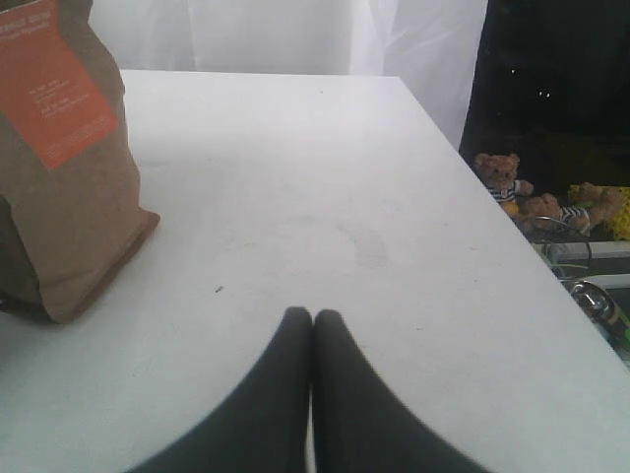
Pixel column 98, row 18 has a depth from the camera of 69.9 cm.
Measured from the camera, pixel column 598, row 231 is 102.4 cm away.
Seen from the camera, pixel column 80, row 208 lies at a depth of 30.6 cm.
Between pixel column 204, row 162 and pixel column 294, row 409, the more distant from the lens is pixel column 204, row 162.
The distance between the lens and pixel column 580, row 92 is 118.0 cm.
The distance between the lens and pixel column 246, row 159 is 49.5 cm.
